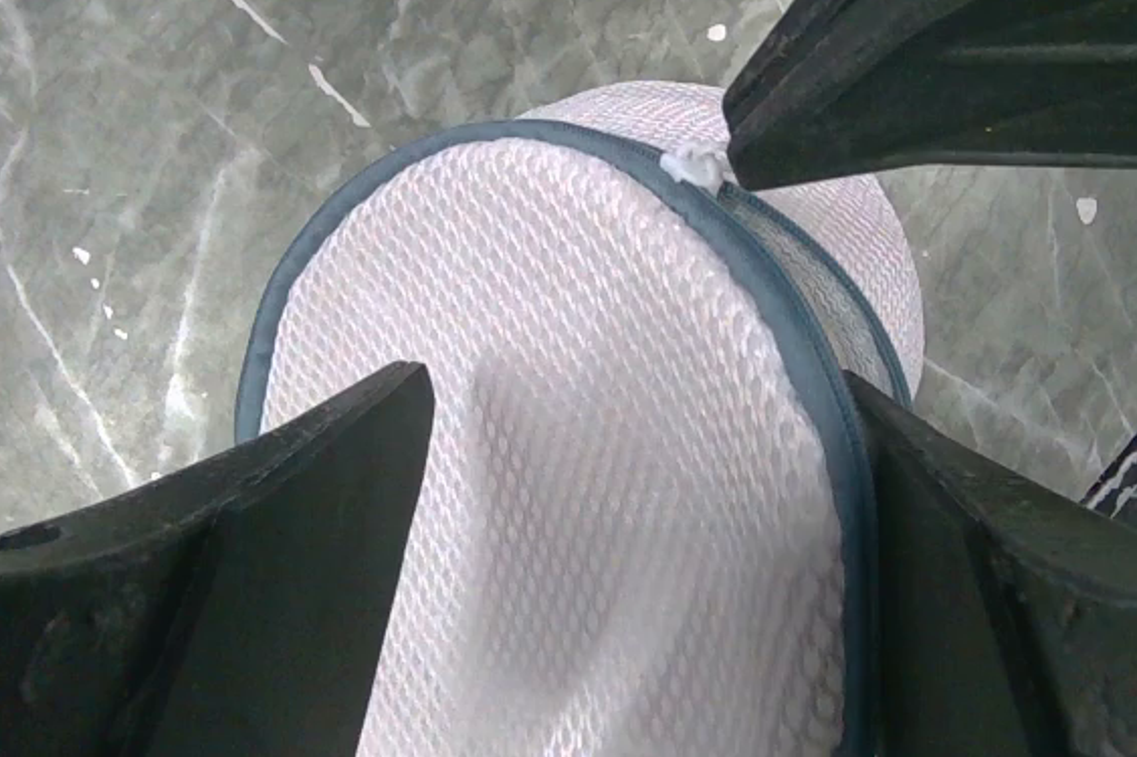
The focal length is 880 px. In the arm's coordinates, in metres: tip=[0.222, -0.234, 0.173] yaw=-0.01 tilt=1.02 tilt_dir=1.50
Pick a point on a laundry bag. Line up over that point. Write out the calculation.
Laundry bag: at (633, 307)
Where the gripper would land: (622, 384)
Offset right in the picture ≈ 0.000 m
Offset up in the picture ≈ 0.011 m
Picture right, in the arm's axes = (cos(yaw), sin(yaw)) = (cos(-0.01), sin(-0.01)) = (1.000, -0.010)
Picture up, in the arm's axes = (-sin(yaw), cos(yaw)) = (0.010, 1.000)
Move = offset right * picture right + offset up * picture up = 0.000 * (1.000, -0.010) + 0.011 * (0.010, 1.000) = (0.000, 0.011) m
Goal = tip + move = (0.222, -0.234) + (0.000, 0.011) = (0.222, -0.223) m
Length of the move = sqrt(0.000^2 + 0.011^2) = 0.011 m
Lined up to begin with (within 0.02 m)? 0.011 < 0.02, so yes
